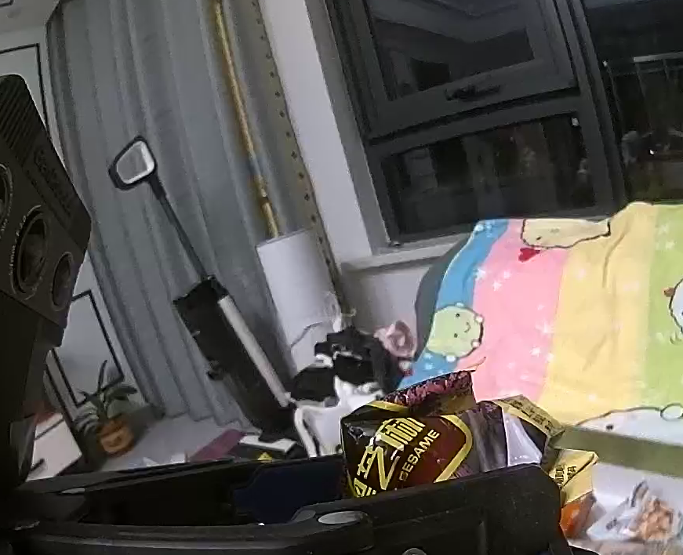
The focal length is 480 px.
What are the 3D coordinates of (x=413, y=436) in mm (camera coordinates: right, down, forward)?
(15, 35, 101)

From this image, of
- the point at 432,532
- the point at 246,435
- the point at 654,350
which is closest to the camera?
the point at 432,532

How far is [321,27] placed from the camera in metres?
1.333

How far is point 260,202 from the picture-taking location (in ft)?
4.654

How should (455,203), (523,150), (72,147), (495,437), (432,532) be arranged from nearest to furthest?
(432,532)
(495,437)
(523,150)
(455,203)
(72,147)

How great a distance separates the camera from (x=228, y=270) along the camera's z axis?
1625 mm

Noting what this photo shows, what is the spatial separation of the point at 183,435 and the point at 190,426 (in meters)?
0.092

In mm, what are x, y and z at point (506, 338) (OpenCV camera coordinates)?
(211, 76, 595)

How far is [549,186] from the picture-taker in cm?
116.8

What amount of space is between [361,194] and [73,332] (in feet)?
5.236

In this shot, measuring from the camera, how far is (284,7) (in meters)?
1.336

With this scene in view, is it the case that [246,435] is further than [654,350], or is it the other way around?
[246,435]

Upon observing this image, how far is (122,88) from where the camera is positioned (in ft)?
5.723

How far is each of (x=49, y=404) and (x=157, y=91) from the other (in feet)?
4.460

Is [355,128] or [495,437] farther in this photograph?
[355,128]

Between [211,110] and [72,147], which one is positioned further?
[72,147]

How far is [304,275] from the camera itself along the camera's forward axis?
1195 mm

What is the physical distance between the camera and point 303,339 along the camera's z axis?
121.3 centimetres

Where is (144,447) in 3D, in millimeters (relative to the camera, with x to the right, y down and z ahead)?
(-925, 709, 1980)

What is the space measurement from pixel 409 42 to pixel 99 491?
139.3 centimetres

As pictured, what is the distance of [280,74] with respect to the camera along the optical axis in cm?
140.4

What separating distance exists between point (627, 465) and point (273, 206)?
120.6 cm

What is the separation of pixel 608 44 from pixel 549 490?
121.6 centimetres
